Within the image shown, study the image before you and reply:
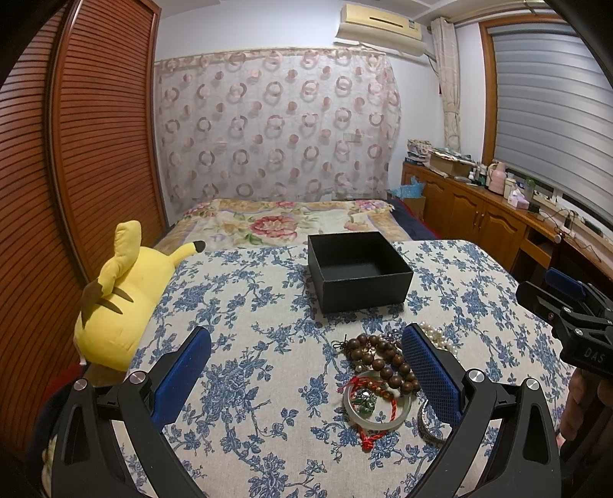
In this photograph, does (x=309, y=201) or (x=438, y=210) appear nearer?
(x=438, y=210)

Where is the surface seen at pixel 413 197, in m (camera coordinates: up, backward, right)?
(0.548, -1.853, 0.930)

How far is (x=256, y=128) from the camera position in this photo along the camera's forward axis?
6.009 ft

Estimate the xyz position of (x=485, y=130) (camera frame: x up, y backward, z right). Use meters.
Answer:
(1.130, -1.360, 1.550)

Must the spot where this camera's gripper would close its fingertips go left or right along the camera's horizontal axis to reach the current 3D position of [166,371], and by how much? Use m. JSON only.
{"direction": "left", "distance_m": 0.052}

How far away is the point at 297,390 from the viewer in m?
0.217

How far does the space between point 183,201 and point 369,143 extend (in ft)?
6.218

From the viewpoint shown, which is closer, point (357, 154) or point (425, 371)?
point (425, 371)

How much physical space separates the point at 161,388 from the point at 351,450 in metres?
0.184

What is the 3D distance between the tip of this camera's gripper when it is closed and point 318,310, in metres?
0.192

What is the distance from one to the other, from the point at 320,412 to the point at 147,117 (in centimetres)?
140.5

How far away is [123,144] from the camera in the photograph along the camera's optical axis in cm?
71.3

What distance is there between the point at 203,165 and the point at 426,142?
2.256 metres

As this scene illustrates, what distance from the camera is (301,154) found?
2.017 m

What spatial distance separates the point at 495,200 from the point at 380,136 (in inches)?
50.14

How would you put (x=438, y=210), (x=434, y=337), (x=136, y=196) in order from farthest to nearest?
(x=438, y=210), (x=136, y=196), (x=434, y=337)

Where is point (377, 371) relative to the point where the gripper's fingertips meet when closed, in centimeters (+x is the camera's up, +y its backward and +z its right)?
(-8.1, -9.0, 7.5)

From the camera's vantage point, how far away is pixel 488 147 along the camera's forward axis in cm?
139.3

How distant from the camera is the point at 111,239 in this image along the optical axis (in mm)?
697

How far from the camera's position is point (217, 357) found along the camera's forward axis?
0.248 metres

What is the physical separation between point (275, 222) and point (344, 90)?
150.1cm

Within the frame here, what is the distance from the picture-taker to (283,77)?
161.3cm

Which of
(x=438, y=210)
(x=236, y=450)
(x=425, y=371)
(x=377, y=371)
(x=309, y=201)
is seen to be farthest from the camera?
(x=309, y=201)

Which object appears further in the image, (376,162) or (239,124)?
(376,162)

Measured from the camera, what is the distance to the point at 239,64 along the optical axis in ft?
4.857

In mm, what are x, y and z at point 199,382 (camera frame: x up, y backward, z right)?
(-134, -216, -117)

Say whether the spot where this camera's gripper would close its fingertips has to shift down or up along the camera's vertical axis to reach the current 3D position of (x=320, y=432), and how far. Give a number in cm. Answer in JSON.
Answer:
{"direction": "down", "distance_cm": 12.5}
